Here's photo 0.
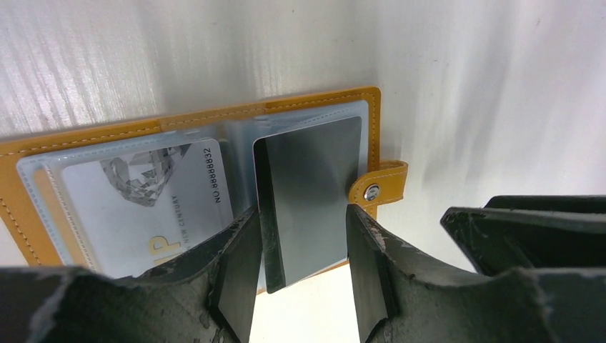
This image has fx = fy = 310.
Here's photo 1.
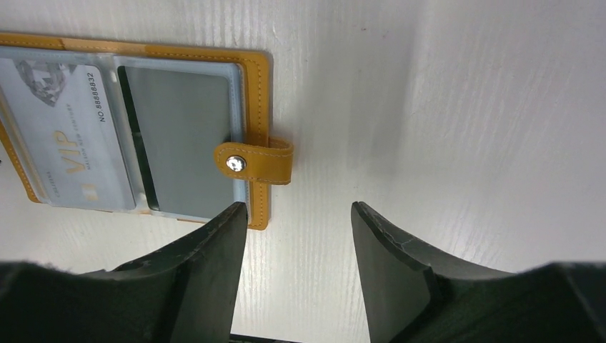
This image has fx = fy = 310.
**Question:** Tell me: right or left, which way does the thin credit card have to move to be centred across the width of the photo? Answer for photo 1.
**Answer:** Right.

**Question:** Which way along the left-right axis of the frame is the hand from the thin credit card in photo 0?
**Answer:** Right.

